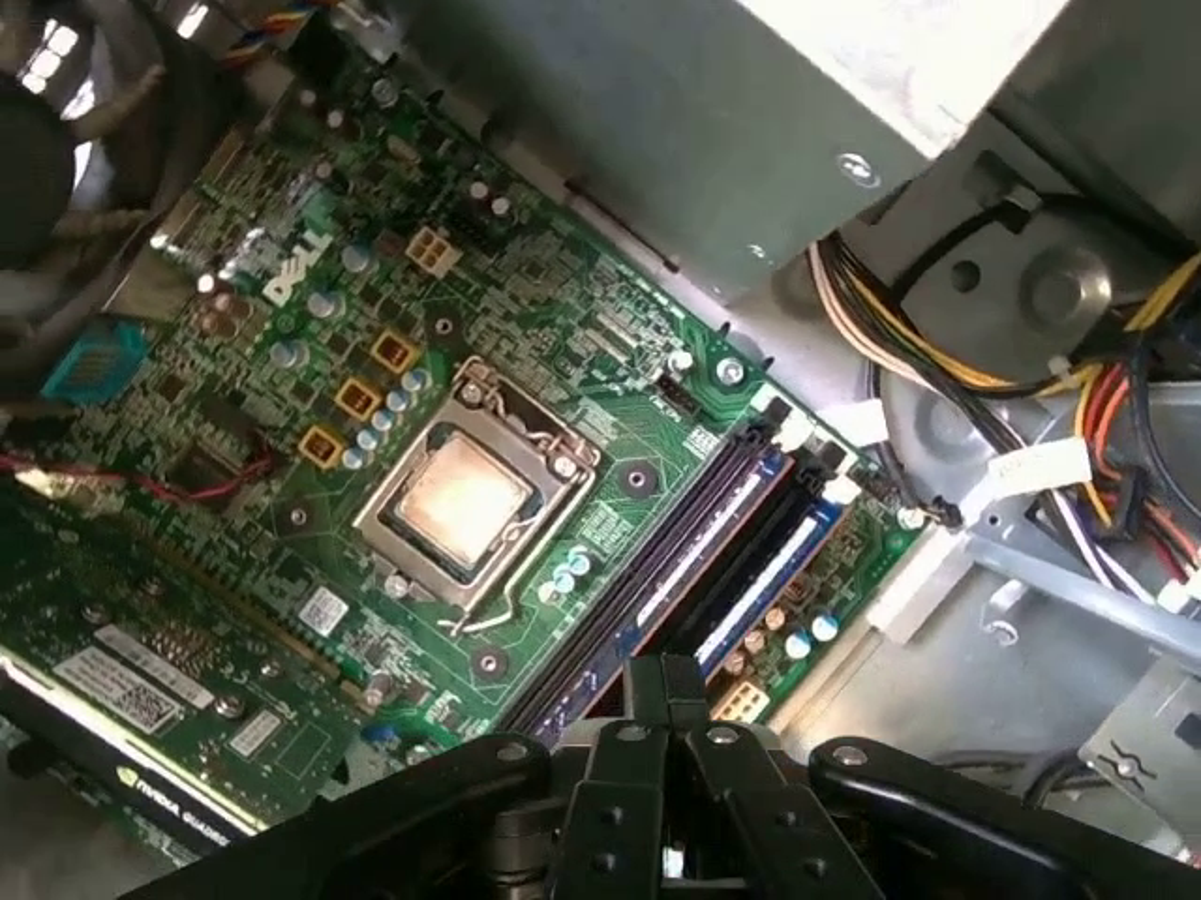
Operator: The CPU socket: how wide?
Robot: About 5.0 centimeters.
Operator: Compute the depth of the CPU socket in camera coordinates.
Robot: About 22.4 centimeters.
